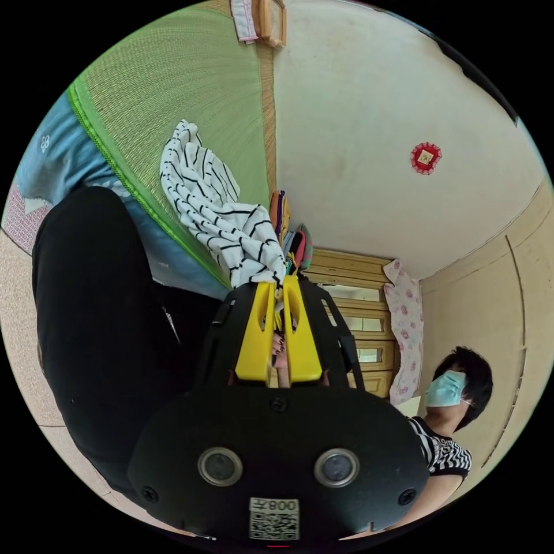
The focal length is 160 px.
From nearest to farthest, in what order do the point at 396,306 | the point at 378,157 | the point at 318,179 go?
the point at 378,157
the point at 318,179
the point at 396,306

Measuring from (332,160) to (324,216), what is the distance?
89.2 centimetres

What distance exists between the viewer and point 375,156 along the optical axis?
123.8cm

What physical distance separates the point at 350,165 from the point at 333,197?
19.61 inches

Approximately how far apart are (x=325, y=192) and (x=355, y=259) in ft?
5.204

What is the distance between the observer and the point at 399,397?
6.340ft

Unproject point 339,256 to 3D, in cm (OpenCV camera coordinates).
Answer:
(113.3, -47.0, 296.8)

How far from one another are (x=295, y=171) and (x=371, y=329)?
8.977 feet

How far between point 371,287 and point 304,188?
6.911 feet

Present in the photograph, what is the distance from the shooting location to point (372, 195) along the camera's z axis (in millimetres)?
1727

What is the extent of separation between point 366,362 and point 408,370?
0.849m

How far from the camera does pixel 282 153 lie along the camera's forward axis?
4.759 feet

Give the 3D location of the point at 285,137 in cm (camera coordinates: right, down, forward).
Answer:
(6.6, -144.6, 126.8)

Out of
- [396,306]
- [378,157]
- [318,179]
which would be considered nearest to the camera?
[378,157]

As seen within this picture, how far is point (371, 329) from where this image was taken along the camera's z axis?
2.569 meters

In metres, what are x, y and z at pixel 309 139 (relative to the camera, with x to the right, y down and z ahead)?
(0.303, -1.414, 1.256)

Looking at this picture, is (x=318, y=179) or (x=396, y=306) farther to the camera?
(x=396, y=306)

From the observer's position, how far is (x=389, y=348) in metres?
2.390

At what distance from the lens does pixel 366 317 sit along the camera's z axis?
8.550 feet

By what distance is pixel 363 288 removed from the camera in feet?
9.163

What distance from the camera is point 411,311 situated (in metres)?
2.505

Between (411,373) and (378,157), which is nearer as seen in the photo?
(378,157)

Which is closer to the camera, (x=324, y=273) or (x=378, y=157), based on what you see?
(x=378, y=157)
